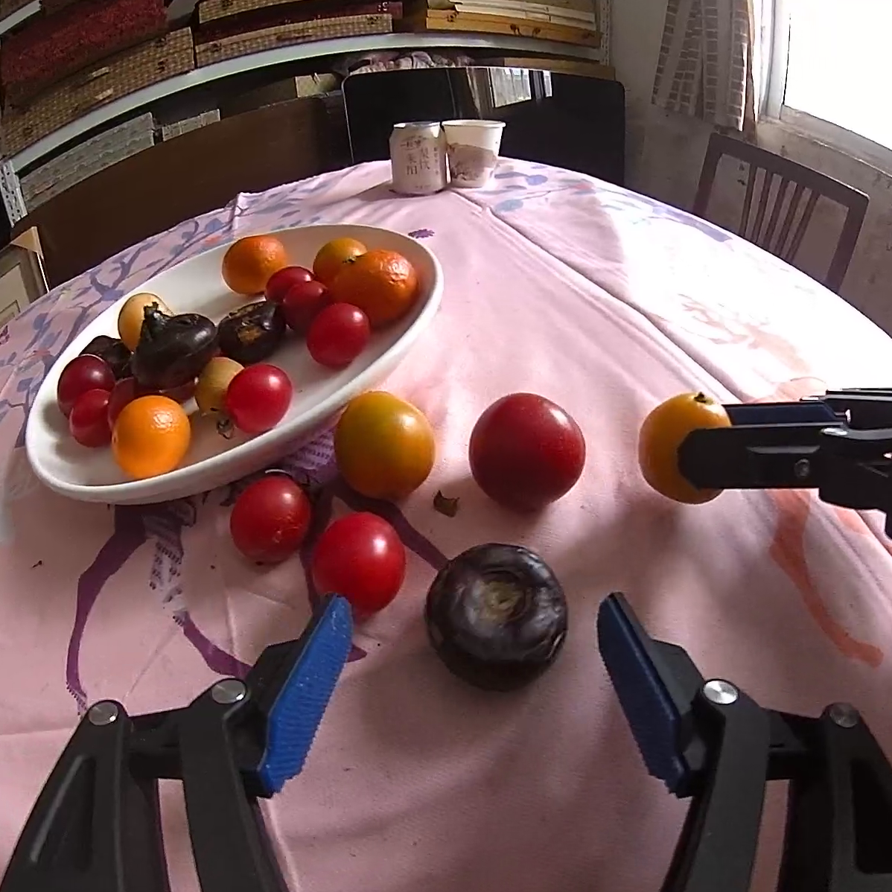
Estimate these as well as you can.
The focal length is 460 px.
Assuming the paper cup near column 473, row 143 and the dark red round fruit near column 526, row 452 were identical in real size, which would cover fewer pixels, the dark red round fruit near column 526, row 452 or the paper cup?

the paper cup

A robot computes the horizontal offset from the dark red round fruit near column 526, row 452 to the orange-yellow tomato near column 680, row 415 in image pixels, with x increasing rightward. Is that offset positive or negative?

positive

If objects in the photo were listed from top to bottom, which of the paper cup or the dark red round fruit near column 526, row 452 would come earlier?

the paper cup

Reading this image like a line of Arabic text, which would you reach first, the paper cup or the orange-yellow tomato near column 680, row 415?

the orange-yellow tomato

